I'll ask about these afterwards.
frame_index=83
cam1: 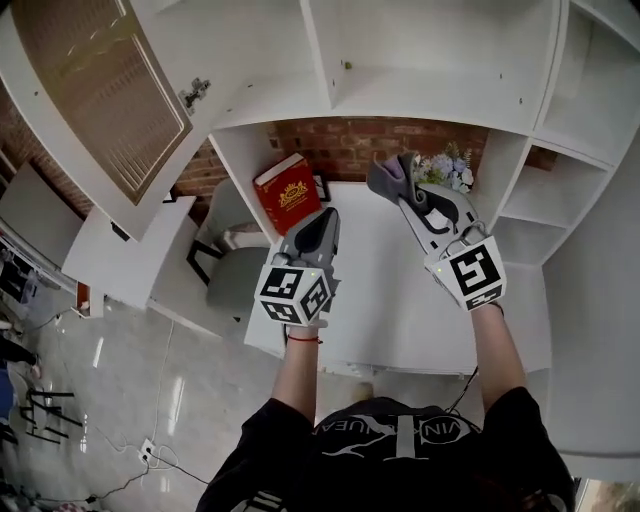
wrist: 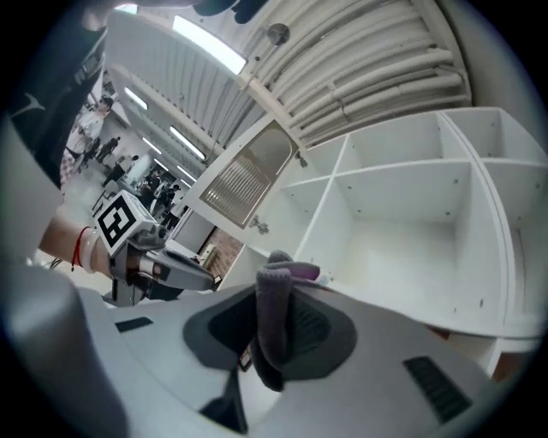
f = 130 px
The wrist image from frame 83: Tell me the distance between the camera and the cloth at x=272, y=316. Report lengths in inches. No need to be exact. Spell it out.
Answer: Three inches.
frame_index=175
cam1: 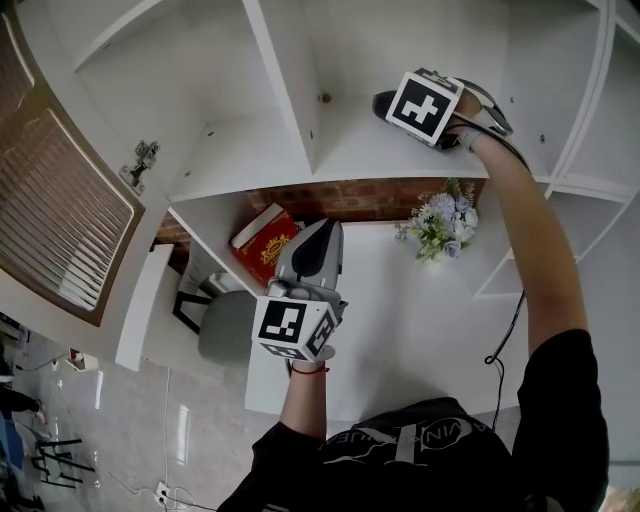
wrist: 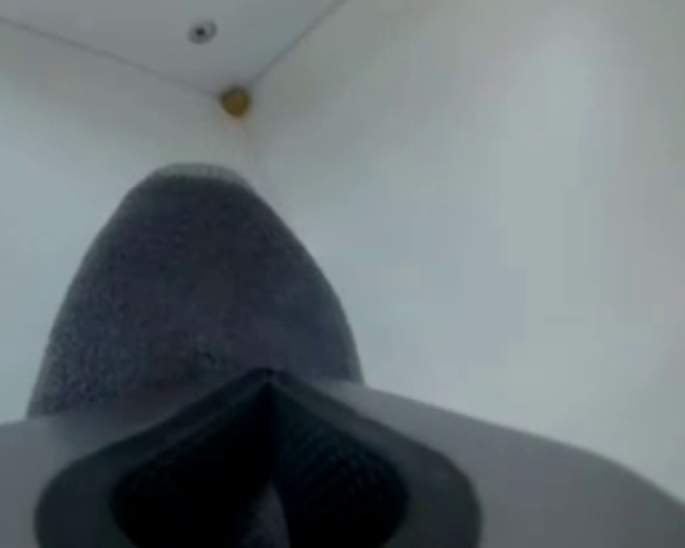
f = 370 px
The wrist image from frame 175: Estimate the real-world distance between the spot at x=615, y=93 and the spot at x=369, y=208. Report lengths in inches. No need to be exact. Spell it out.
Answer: Five inches.
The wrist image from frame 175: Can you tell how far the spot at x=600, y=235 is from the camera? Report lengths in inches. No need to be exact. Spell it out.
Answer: Six inches.
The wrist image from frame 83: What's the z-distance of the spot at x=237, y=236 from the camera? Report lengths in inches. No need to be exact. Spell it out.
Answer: Twenty inches.
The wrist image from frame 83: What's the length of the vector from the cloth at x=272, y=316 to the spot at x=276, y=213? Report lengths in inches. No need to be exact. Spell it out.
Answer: Twenty-one inches.
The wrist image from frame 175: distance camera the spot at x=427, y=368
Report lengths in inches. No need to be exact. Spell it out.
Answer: Seven inches.
